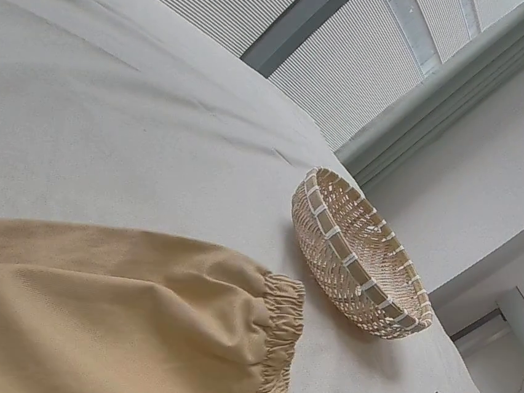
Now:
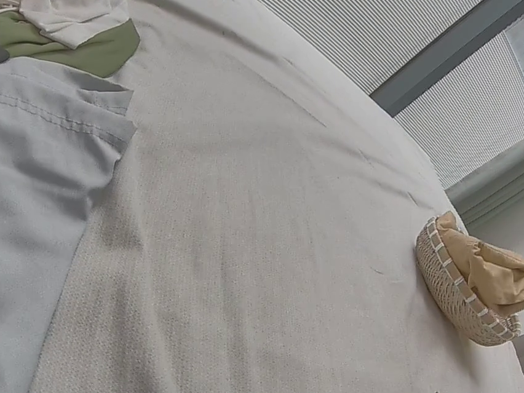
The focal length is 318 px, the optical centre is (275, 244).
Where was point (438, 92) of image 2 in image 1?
[312, 48]
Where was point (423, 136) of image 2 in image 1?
[303, 97]
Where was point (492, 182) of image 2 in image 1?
[381, 139]
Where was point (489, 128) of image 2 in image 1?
[372, 83]
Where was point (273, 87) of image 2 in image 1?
[53, 26]
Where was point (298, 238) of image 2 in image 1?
hidden
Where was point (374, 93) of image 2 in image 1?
[243, 56]
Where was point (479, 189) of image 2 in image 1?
[369, 146]
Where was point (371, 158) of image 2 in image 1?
[216, 111]
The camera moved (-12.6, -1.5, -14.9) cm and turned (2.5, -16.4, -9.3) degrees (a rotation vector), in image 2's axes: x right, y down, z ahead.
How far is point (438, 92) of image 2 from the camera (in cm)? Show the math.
Same point in image 1: (312, 48)
Lens distortion: too large to triangulate
Depth ≈ 126.5 cm
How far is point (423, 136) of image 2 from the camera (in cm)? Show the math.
Same point in image 1: (303, 97)
Lens distortion: too large to triangulate
Depth ≈ 146.1 cm
